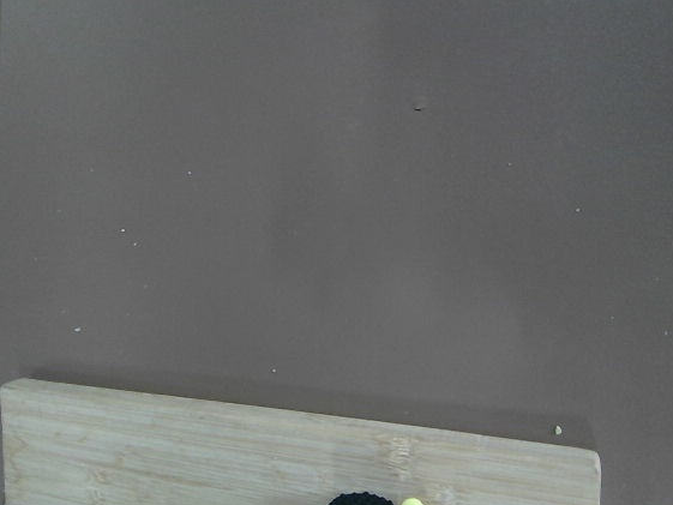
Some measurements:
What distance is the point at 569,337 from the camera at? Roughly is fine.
10 in.
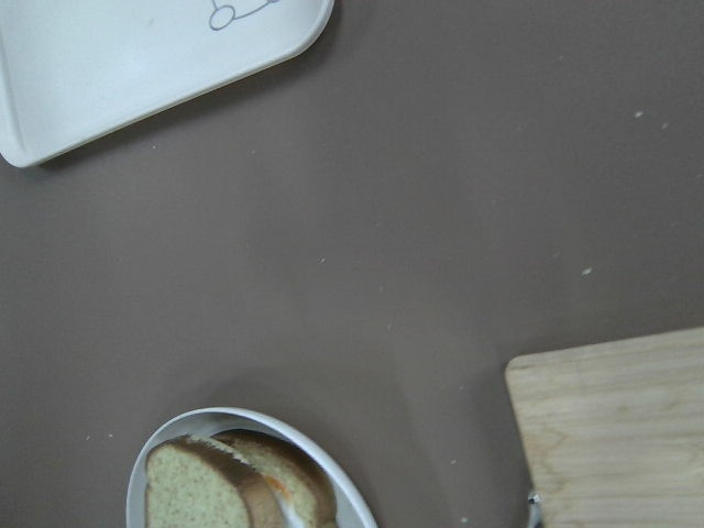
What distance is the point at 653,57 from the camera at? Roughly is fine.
8 in.
